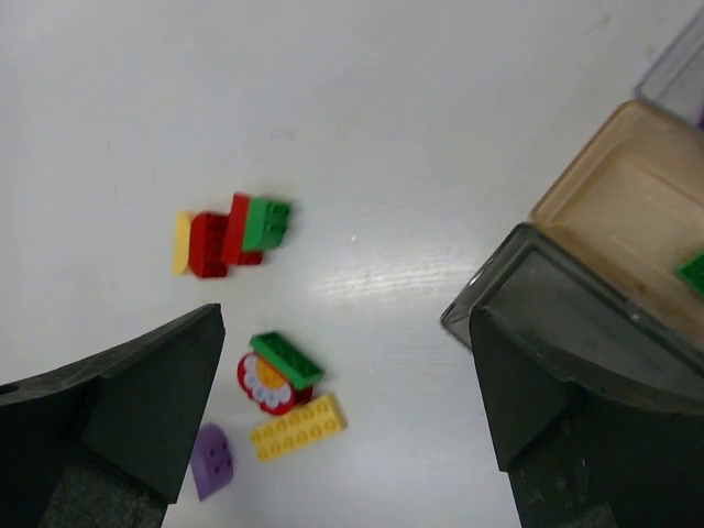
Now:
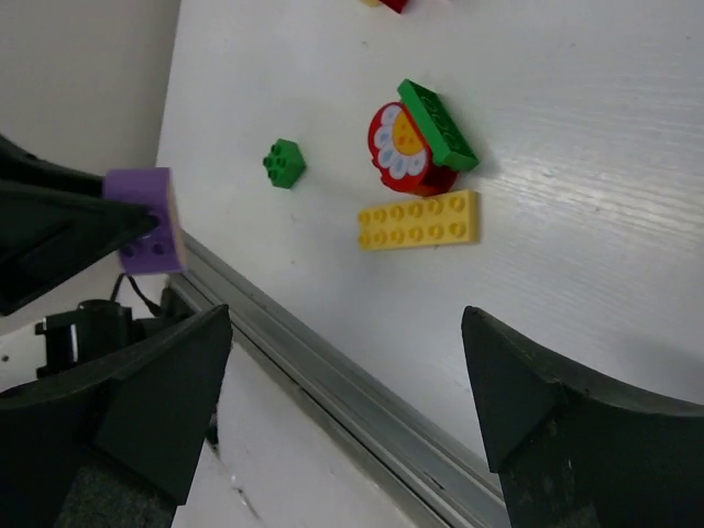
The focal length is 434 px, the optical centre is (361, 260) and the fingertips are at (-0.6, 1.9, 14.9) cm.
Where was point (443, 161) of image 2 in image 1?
[302, 387]
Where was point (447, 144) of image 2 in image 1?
[300, 373]
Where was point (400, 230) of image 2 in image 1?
[289, 438]
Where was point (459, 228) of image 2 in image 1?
[330, 423]
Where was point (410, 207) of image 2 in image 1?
[290, 419]
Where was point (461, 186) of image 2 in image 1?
[319, 392]
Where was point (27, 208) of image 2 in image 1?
out of view
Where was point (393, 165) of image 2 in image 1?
[267, 398]
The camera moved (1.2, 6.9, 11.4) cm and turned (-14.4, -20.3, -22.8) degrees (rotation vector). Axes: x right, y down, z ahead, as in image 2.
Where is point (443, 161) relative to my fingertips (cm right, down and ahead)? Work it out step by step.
Match in image 1: (302, 387)
Lens distortion: small
Corrected for the turn = (302, 387) rotated by (14.4, 20.3, 22.8) degrees = (431, 275)
Shift in y = 275 - 161 = 114 px
Pixels from centre = 275 - 260 = 15 px
Depth = (focal length * move down - pixels from centre * move ahead) / shift = (434 * 6.9 - 15 * 11.4) / 114 = (2994.6 - 171) / 114 = 2823.6 / 114 = 24.8 cm
Right of the camera = (x - centre x) * depth / focal length = (443 - 361) * 24.8 / 434 = 4.7 cm
Down from the camera = (y - centre y) * depth / focal length = (161 - 260) * 24.8 / 434 = -5.7 cm
From the fingertips = (right, down, depth) - fingertips = (4.7, -5.7, 24.8) - (-0.6, 1.9, 14.9) = (5.3, -7.6, 9.9) cm
Would closing now pinch that exact spot? no
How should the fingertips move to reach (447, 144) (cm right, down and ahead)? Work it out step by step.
Match in image 1: (300, 373)
Lens distortion: small
Corrected for the turn = (300, 373) rotated by (14.4, 20.3, 22.8) degrees = (435, 262)
Shift in y = 262 - 144 = 118 px
Pixels from centre = 262 - 260 = 2 px
Depth = (focal length * move down - pixels from centre * move ahead) / shift = (434 * 6.9 - 2 * 11.4) / 118 = (2994.6 - 22.8) / 118 = 2971.8 / 118 = 25.2 cm
Right of the camera = (x - centre x) * depth / focal length = (447 - 361) * 25.2 / 434 = 5.0 cm
Down from the camera = (y - centre y) * depth / focal length = (144 - 260) * 25.2 / 434 = -6.7 cm
From the fingertips = (right, down, depth) - fingertips = (5.0, -6.7, 25.2) - (-0.6, 1.9, 14.9) = (5.6, -8.6, 10.3) cm
Would closing now pinch that exact spot? no
